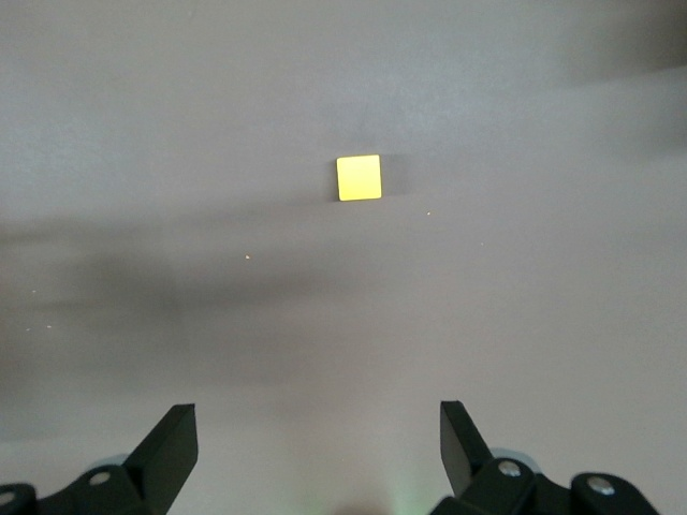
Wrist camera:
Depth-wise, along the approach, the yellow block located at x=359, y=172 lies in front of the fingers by 34 centimeters.
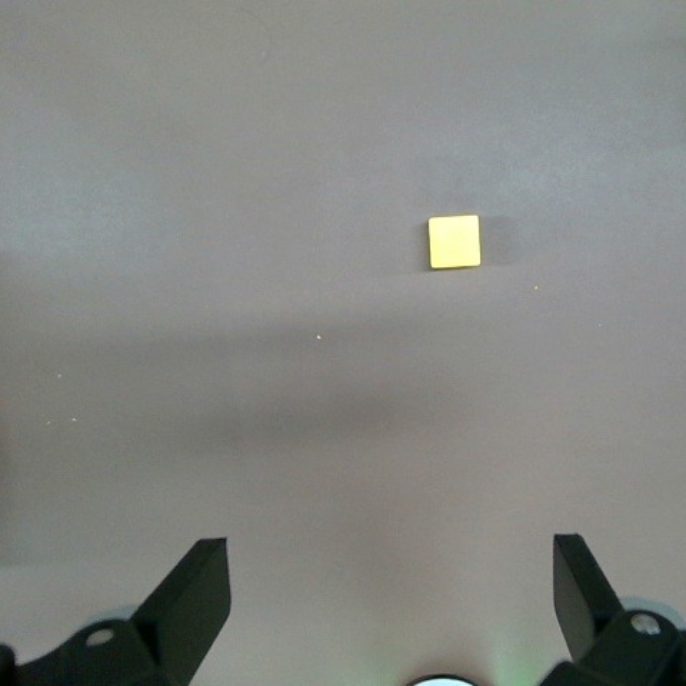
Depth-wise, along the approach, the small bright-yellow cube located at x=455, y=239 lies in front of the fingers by 41 centimeters.
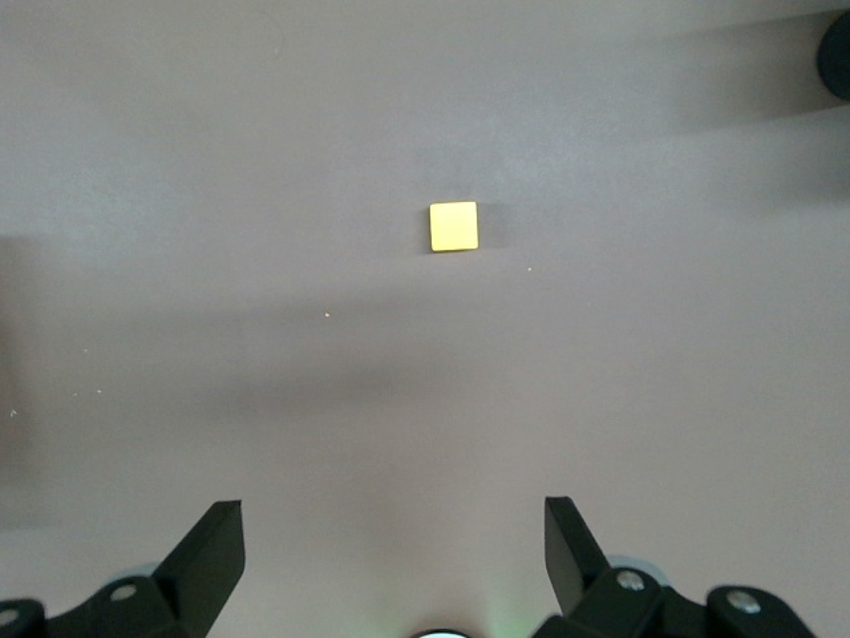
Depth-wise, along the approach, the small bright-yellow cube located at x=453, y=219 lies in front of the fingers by 41 centimeters.
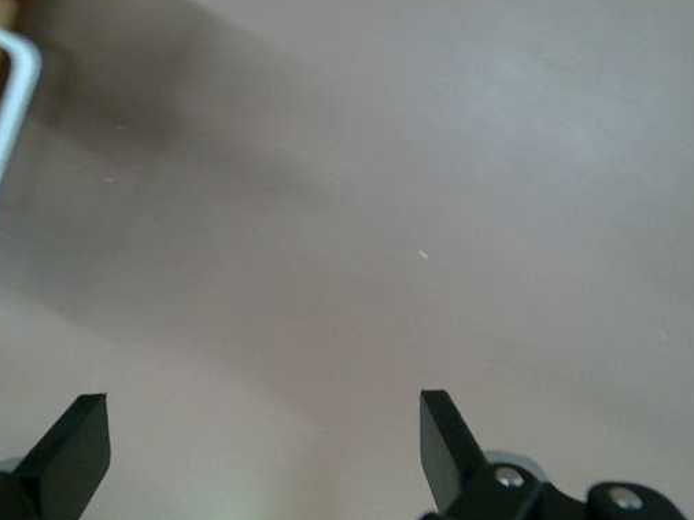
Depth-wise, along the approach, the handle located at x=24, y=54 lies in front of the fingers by 21 centimeters.
